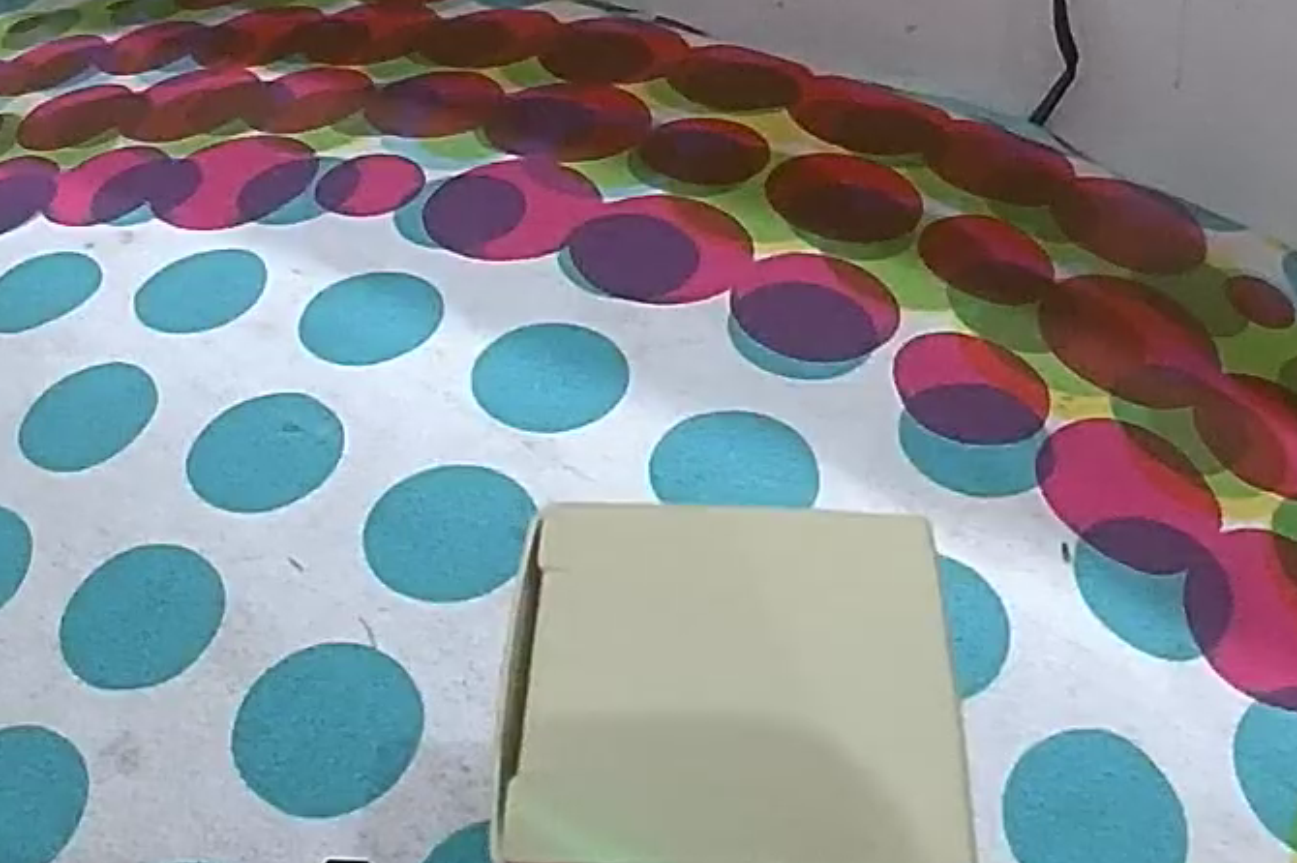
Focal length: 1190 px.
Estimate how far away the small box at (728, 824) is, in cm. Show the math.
True size ≈ 2.8 cm
Endpoints: (499, 814), (975, 835)
Size in pixels = √((975 - 499)² + (835 - 814)²) = 476 px
Distance from the camera = focal length × true size / size in pixels = 1190 × 2.8 / 476 = 7.0 cm
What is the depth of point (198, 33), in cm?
26.7
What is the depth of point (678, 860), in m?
0.067
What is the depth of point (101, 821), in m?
0.134
